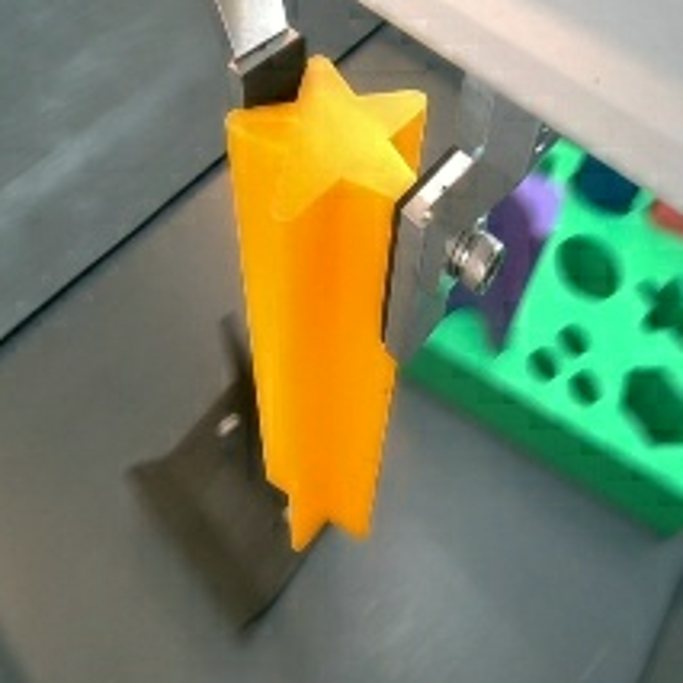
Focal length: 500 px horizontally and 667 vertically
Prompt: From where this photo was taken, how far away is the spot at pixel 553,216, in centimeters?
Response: 31.4 centimeters from the camera.

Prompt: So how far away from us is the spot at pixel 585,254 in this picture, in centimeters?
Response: The depth is 45.7 centimeters.

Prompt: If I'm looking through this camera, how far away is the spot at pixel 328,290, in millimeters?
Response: I'd estimate 139 millimeters.

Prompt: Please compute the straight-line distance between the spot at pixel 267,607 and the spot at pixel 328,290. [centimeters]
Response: About 25.9 centimeters, straight-line.

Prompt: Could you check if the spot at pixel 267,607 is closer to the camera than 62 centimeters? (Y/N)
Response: Y

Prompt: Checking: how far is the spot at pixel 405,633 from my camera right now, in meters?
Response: It's roughly 0.349 meters from the lens.

